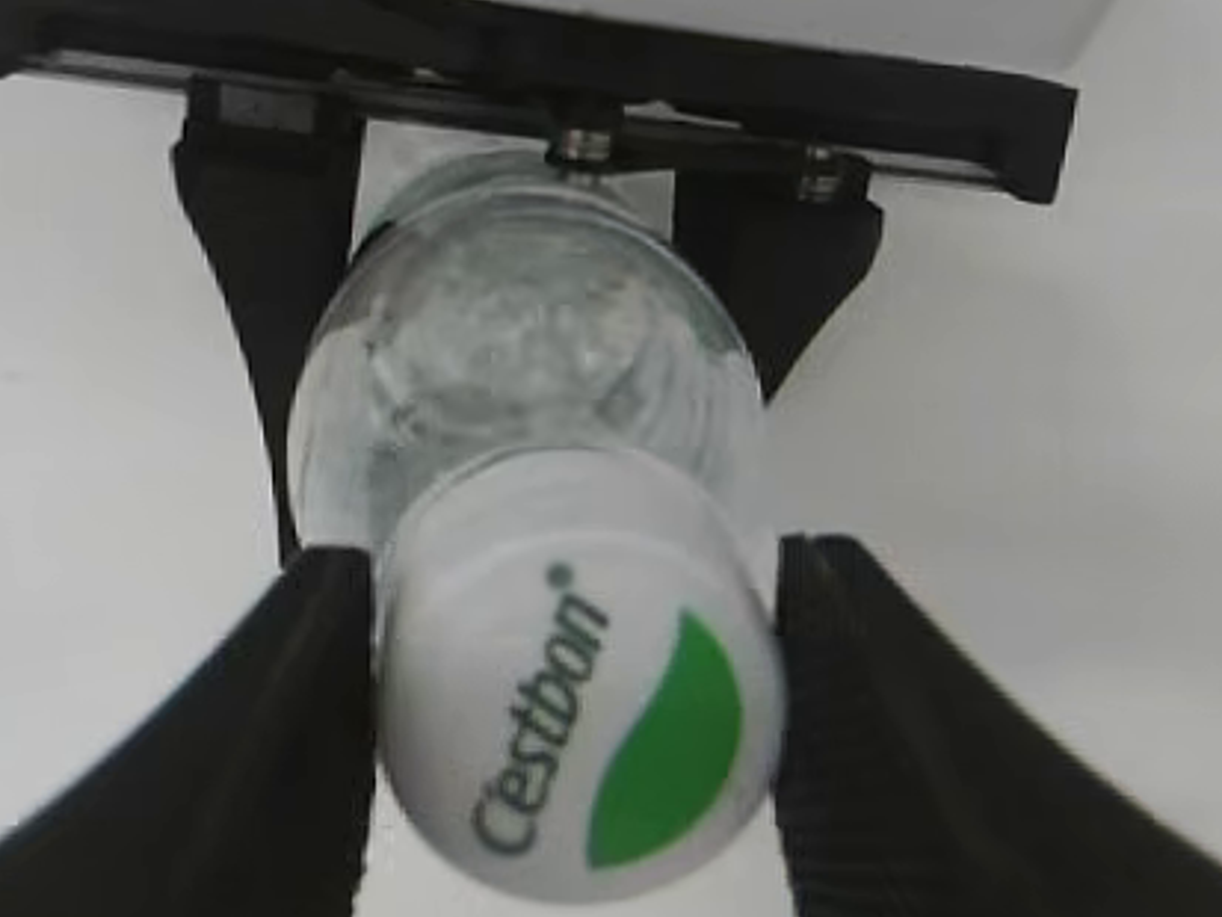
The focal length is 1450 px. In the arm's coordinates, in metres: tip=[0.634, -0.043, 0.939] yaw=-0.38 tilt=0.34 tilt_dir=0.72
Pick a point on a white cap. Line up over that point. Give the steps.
White cap: at (581, 696)
Going straight down, the gripper lands at: (579, 649)
Gap right in the picture ≈ -0.004 m
Gap up in the picture ≈ 0.004 m
Picture right, in the arm's axes = (cos(yaw), sin(yaw)) = (cos(-0.38), sin(-0.38)) = (0.929, -0.371)
Picture up, in the arm's axes = (-sin(yaw), cos(yaw)) = (0.371, 0.929)
Move = gap right * picture right + gap up * picture up = -0.004 * (0.929, -0.371) + 0.004 * (0.371, 0.929) = (-0.002, 0.005) m
New position = tip + move = (0.634, -0.043) + (-0.002, 0.005) = (0.632, -0.038) m
Distance to move = sqrt((-0.002)^2 + 0.005^2) = 0.005 m
Lined up to begin with (within 0.02 m)? 0.005 < 0.02, so yes
